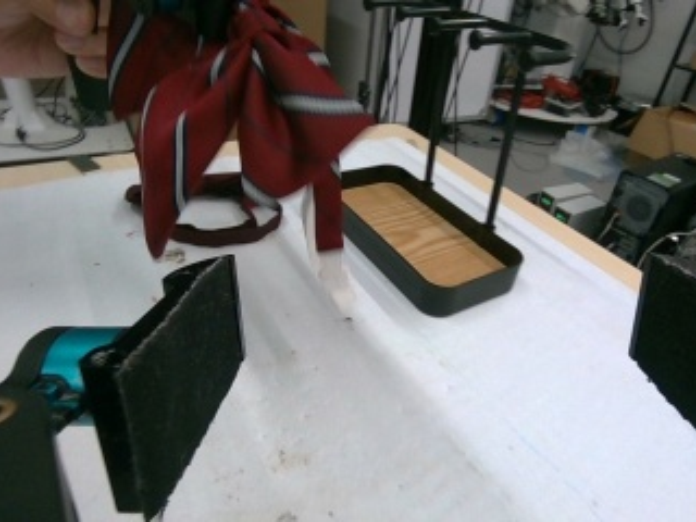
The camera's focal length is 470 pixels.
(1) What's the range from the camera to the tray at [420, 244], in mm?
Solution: About 419 millimetres
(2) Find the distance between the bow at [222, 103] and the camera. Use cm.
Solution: About 17.4 centimetres
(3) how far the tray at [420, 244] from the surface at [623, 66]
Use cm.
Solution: About 316.2 centimetres
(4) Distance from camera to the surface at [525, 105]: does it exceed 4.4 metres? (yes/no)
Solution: No
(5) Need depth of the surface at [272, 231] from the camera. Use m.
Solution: About 0.437 metres
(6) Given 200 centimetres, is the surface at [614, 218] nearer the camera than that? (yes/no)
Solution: Yes
